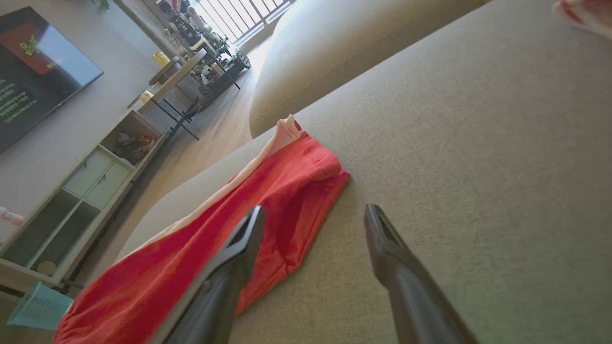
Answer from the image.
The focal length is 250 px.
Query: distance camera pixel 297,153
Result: 0.254 m
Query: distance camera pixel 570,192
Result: 0.115 m
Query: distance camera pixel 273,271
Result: 0.176 m
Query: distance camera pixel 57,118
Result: 2.109 m
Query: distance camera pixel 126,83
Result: 2.759 m
